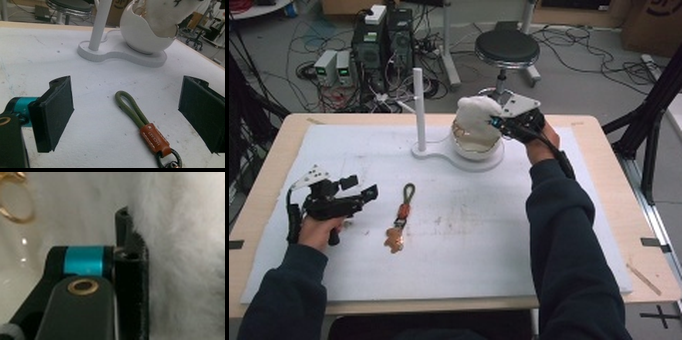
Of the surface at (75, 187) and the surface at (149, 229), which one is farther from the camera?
the surface at (75, 187)

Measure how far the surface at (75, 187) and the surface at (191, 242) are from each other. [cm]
roughly 6.3 cm

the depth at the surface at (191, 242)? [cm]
roughly 8.9 cm

